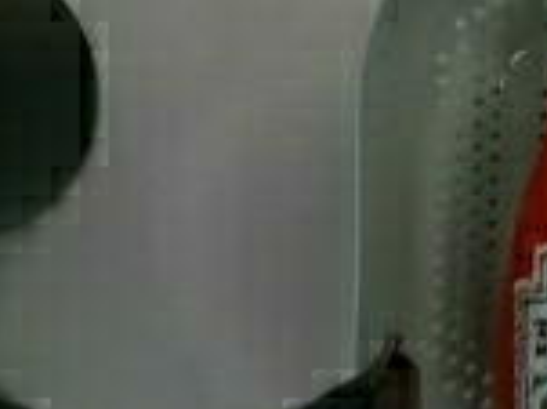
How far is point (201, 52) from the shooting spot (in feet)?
1.260

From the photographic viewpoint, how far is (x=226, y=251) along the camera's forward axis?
38.5 centimetres

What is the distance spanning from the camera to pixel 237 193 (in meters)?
0.384

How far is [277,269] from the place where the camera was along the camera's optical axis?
38.2cm

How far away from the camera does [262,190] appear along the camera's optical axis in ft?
1.254

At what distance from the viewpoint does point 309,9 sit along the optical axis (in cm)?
37.6

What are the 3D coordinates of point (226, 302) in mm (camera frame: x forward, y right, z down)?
(386, -15, 33)

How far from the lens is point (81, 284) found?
15.51 inches

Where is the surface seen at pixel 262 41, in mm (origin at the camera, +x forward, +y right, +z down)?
(380, -3, -55)

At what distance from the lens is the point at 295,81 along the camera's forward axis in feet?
1.242

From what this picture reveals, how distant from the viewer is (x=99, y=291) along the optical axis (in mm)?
393
